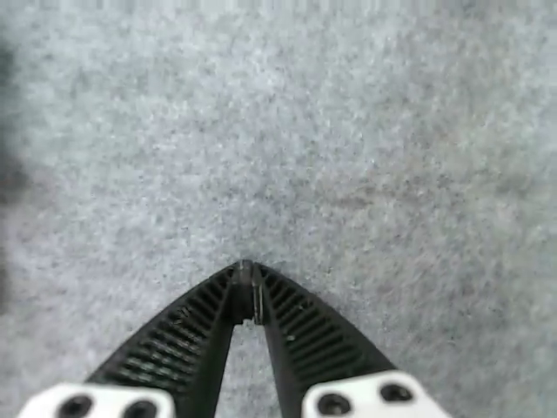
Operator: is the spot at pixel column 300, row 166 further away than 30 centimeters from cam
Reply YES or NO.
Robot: NO
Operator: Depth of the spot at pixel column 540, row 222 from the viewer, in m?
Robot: Approximately 0.126 meters
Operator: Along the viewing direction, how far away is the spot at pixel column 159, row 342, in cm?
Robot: Approximately 9.0 centimeters
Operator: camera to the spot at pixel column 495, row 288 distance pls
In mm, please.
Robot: Approximately 128 millimeters
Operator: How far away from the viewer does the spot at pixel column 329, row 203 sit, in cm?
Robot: Approximately 12.3 centimeters
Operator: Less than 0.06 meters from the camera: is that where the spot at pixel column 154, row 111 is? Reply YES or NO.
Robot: NO
